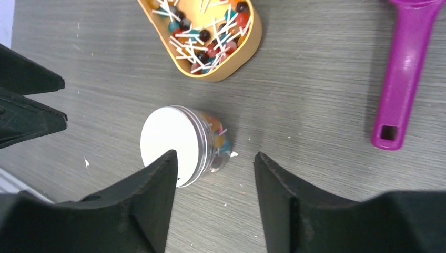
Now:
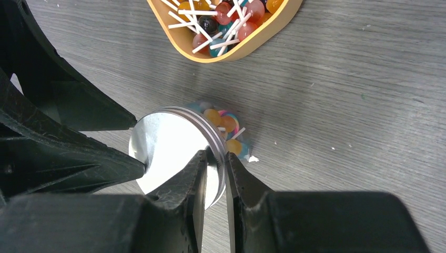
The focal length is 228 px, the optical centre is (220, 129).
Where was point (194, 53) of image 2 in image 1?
[191, 73]
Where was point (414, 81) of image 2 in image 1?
[330, 86]
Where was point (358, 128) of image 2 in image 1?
[303, 121]
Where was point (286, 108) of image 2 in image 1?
[255, 112]
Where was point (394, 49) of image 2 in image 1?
[316, 68]
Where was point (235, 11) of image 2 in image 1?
[219, 47]
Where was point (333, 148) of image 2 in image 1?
[289, 137]
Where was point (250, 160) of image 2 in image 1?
[231, 155]
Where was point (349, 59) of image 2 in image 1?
[291, 76]
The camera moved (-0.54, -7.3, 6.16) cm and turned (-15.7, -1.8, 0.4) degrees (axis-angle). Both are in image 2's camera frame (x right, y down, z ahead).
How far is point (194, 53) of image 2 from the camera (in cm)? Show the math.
In image 1: (191, 73)
Lens distortion: small
Corrected for the turn = (191, 73) rotated by (15.7, 1.8, -0.4) degrees = (195, 1)
Shift in y = 1 - 53 = -52 px
Pixels from centre = 1 - 129 = -128 px
Depth = (focal length * move down - pixels from centre * move ahead) / shift = (228 * (-7.3) - (-128) * 6.16) / (-52) = (-1664.4 - (-788.48)) / (-52) = -875.92 / (-52) = 16.8 cm
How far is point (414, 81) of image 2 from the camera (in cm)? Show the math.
In image 1: (330, 86)
Lens distortion: small
Corrected for the turn = (330, 86) rotated by (15.7, 1.8, -0.4) degrees = (350, 14)
Shift in y = 14 - 81 = -67 px
Pixels from centre = 14 - 129 = -115 px
Depth = (focal length * move down - pixels from centre * move ahead) / shift = (228 * (-7.3) - (-115) * 6.16) / (-67) = (-1664.4 - (-708.4)) / (-67) = -956 / (-67) = 14.3 cm
